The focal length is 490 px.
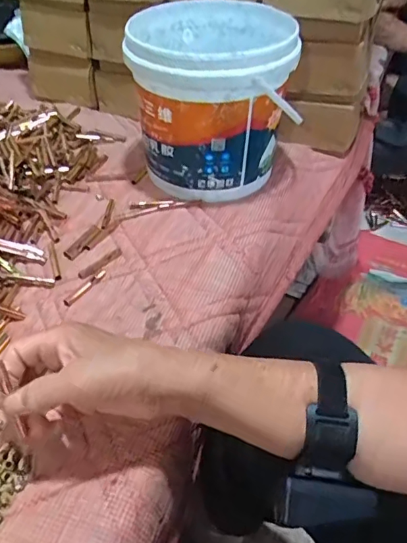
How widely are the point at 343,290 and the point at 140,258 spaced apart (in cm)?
75.7

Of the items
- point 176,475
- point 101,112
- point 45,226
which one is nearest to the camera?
point 176,475

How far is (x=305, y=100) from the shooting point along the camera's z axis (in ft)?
2.354

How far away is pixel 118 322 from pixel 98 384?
15.4 centimetres

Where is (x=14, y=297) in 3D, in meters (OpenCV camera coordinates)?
(-0.197, 0.027, 0.509)

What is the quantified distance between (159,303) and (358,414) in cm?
22.7

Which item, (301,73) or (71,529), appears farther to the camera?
(301,73)

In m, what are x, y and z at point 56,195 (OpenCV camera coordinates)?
(-0.194, -0.100, 0.640)

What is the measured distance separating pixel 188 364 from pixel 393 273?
1062 mm

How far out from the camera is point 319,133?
0.742 metres

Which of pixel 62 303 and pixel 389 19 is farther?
pixel 389 19

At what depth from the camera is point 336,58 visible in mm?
672

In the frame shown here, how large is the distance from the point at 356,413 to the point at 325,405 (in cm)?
2.3

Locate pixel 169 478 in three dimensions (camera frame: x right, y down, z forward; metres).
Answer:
(-0.027, 0.166, 0.404)

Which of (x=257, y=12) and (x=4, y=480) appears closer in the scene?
(x=4, y=480)

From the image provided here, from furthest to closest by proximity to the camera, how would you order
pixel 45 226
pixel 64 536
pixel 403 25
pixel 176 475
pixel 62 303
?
pixel 403 25 → pixel 45 226 → pixel 62 303 → pixel 176 475 → pixel 64 536

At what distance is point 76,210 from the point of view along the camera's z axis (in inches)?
24.36

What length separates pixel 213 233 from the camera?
1.952 ft

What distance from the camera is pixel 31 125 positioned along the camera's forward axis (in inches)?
28.88

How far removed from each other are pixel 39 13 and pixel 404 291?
1.011 m

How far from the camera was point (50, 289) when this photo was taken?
1.710ft

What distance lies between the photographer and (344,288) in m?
1.199

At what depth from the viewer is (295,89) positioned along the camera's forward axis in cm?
69.8
